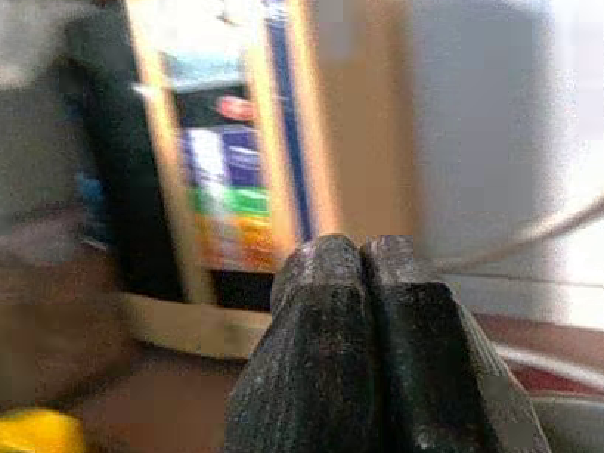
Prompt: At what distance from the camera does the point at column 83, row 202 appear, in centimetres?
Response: 48.6 centimetres

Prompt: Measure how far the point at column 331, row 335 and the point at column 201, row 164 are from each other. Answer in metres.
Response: 0.356 metres

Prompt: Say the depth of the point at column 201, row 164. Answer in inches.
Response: 16.1 inches

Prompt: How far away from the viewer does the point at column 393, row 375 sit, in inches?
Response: 2.5 inches

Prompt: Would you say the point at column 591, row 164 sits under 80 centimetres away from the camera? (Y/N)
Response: Y

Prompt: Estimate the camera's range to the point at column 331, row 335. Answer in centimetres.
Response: 6.4 centimetres

